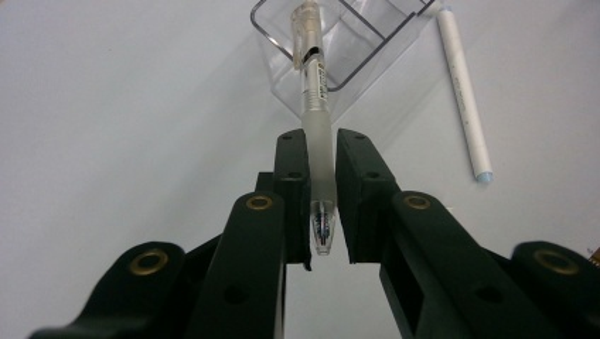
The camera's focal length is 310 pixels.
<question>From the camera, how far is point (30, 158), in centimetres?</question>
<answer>Around 25.1 centimetres.</answer>
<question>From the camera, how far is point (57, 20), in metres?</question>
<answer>It's 0.266 metres away.</answer>
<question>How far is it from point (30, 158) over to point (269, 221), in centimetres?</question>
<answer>~28.1 centimetres</answer>
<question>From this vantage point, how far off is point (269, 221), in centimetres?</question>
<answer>Looks like 7.2 centimetres.</answer>
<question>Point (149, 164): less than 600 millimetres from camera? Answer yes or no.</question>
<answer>Yes.</answer>
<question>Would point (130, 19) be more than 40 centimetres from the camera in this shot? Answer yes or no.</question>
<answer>No.</answer>
